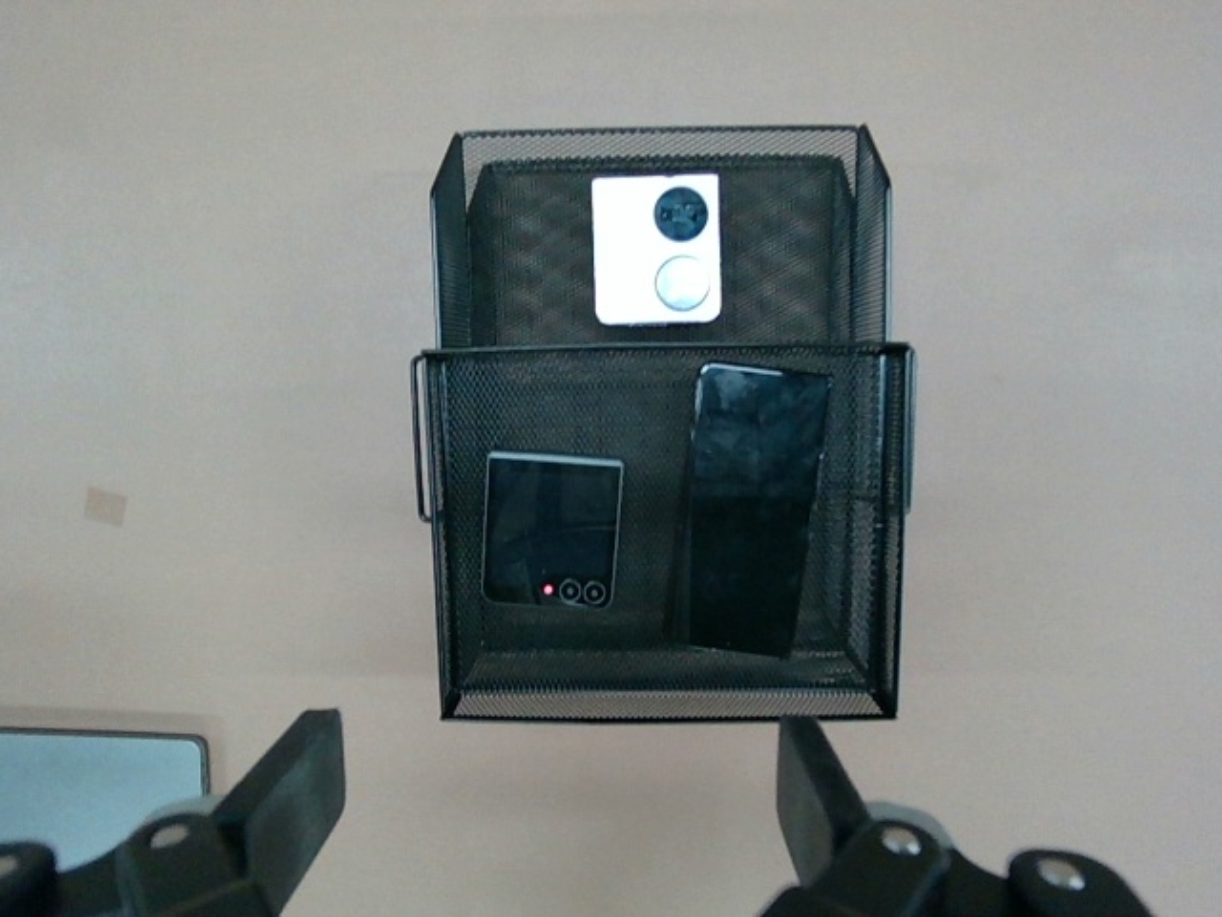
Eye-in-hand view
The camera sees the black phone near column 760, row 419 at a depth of 40.4 cm.
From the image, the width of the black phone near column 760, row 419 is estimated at 6.9 cm.
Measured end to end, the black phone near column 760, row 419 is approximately 16.3 cm.
